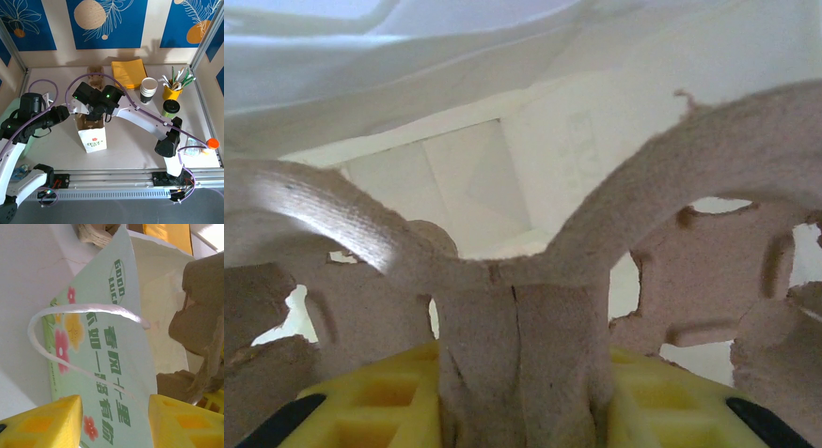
**Question:** What distance separates the spot at (x=698, y=250) from the camera?
**Answer:** The camera is 9.6 cm from the spot at (x=698, y=250).

**Question:** What's the range from the camera to the brown pulp cup-carrier tray at (x=523, y=309)?
**Answer:** The brown pulp cup-carrier tray at (x=523, y=309) sits about 6.6 cm away.

**Question:** I want to know how far the brown pulp cup-carrier tray at (x=523, y=309) is from the spot at (x=721, y=256).
**Answer:** Approximately 6.0 cm.

